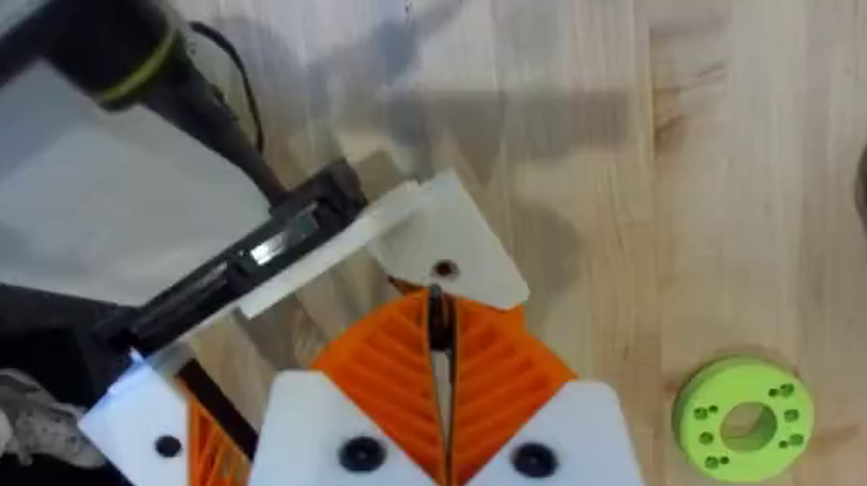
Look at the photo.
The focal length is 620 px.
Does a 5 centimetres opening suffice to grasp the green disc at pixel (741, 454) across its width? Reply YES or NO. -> NO
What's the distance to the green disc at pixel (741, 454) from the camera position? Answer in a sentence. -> From the lens, the green disc at pixel (741, 454) is about 42.0 centimetres away.
